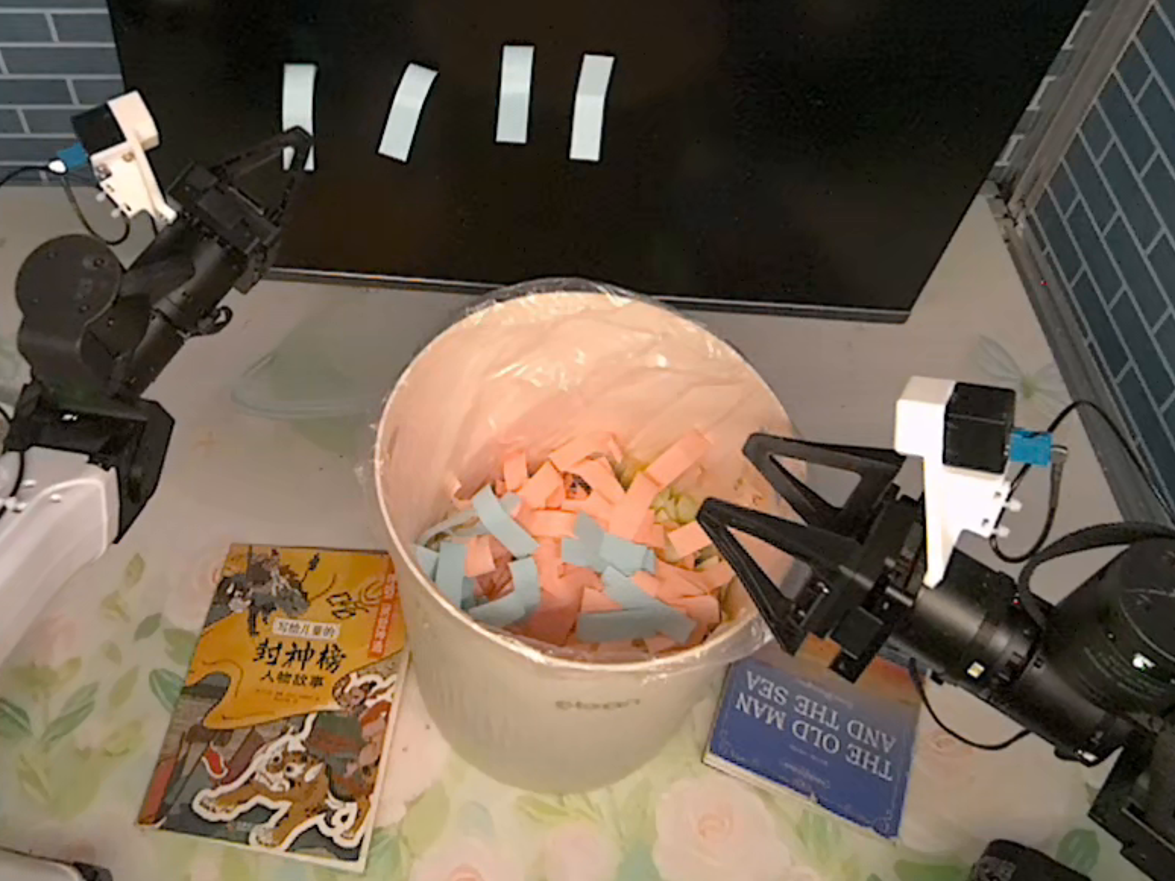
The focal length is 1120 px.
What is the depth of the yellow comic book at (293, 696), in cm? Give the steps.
Actual size ≈ 17.4 cm
Endpoints: (187, 675), (399, 717)
Size in the image = √((399 - 187)² + (717 - 675)²) = 216 px
Depth = focal length × actual size / size in the image = 1120 × 17.4 / 216 = 90.2 cm
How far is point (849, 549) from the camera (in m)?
0.508
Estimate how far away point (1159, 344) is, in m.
1.049
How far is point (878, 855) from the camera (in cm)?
80.8
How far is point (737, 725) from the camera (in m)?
0.847
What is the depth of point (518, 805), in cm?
82.5
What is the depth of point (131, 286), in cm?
59.4
